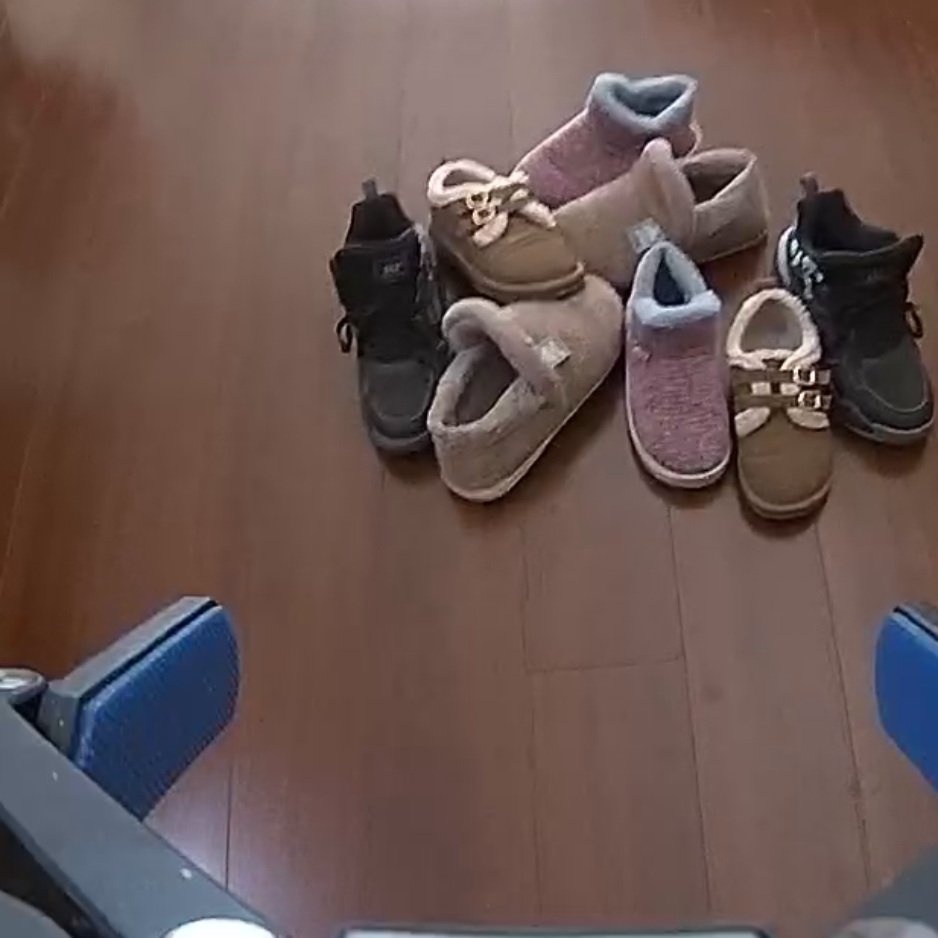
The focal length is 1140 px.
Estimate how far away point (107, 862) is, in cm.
6.9
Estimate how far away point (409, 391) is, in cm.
114.4
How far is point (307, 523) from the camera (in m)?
1.138
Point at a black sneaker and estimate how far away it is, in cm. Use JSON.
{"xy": [847, 269], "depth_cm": 108.7}
